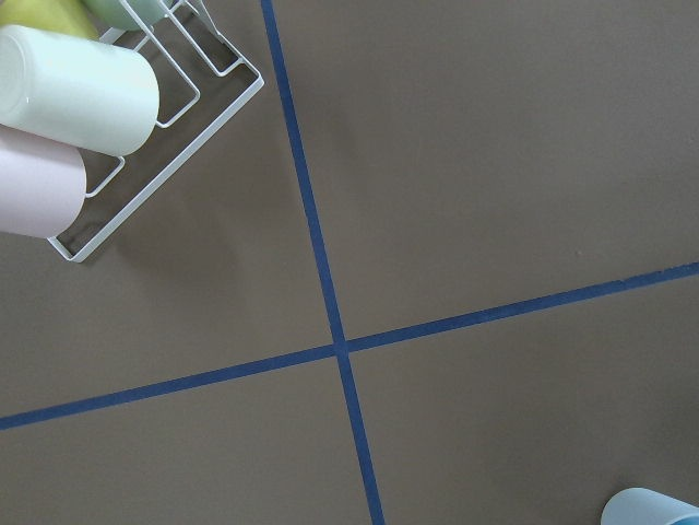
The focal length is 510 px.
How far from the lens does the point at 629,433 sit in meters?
0.396

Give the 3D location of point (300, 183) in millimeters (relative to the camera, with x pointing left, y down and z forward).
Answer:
(42, -70, 432)

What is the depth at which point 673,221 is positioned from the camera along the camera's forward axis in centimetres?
41.2

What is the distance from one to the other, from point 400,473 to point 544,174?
0.269 metres

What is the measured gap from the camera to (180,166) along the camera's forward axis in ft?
1.443

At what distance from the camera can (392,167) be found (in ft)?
1.409

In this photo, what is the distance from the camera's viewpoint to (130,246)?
43.5 centimetres

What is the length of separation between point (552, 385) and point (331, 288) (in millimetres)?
192

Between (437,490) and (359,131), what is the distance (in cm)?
29.9

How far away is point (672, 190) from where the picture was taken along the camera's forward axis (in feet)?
1.359

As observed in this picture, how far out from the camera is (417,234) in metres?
0.422

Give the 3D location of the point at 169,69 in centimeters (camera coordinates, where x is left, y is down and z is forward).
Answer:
(15.7, -17.1, 44.3)

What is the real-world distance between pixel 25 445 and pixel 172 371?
0.138m

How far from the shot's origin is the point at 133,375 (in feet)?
1.387

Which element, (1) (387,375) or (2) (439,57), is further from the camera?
(2) (439,57)

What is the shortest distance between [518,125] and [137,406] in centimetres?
39.5

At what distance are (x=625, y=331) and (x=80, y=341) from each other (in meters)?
0.448

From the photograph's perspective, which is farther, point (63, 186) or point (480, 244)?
point (480, 244)

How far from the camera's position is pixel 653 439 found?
394mm

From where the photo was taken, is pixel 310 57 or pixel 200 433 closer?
pixel 200 433

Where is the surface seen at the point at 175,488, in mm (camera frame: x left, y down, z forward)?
(141, 180, 411)
